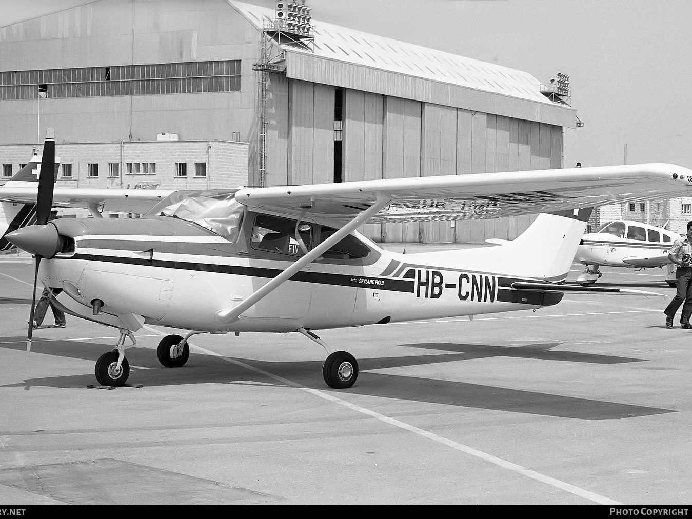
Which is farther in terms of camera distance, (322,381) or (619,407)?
(322,381)

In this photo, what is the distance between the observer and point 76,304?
9.08 meters

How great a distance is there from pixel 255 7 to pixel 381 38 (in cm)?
1271

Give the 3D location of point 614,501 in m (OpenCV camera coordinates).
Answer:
(1.64, 1.47, 5.20)

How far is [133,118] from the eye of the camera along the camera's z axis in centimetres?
5479

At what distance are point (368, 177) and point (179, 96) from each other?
523 inches

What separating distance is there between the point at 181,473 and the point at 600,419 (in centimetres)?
401

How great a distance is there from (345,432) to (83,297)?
328cm

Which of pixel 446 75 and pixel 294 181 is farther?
pixel 446 75

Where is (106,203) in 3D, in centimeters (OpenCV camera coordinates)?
(-364, -85, 1313)

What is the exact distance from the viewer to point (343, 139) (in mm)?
55762

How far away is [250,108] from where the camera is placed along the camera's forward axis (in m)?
51.7

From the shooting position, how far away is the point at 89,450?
6.49m

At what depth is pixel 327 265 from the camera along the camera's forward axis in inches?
407

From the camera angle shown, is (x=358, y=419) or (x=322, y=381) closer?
(x=358, y=419)

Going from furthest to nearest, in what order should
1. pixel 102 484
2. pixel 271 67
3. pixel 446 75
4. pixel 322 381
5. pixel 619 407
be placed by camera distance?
pixel 446 75
pixel 271 67
pixel 322 381
pixel 619 407
pixel 102 484

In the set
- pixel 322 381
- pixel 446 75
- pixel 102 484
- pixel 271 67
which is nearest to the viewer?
pixel 102 484

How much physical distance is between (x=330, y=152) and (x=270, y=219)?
45777 millimetres

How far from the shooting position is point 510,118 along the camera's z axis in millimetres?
69143

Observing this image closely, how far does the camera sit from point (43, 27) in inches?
2240

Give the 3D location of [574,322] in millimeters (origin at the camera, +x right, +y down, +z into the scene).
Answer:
(4657, 1290, 17387)

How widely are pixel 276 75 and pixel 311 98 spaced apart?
3213 mm

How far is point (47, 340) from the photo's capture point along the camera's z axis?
13.7 meters
